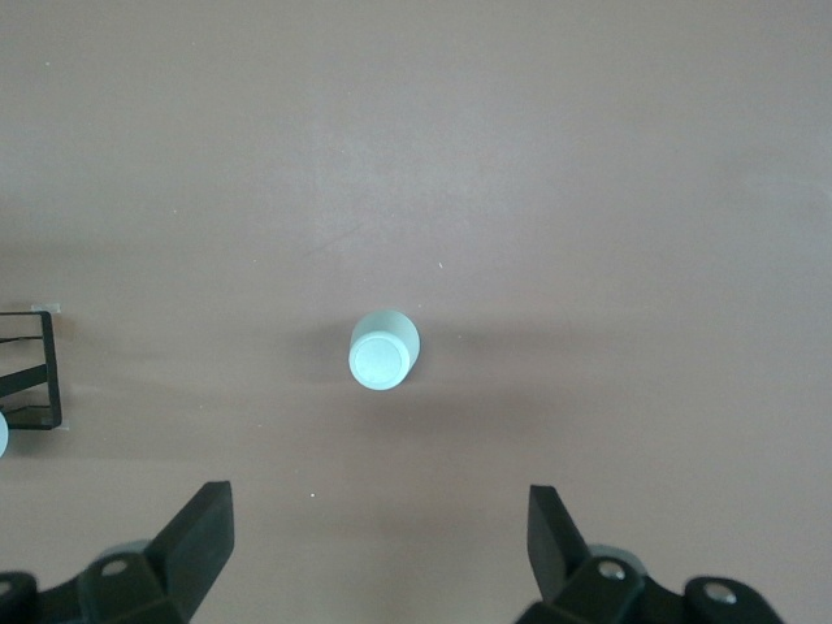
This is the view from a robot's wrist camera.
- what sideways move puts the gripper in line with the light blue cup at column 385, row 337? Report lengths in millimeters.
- 17 mm to the left
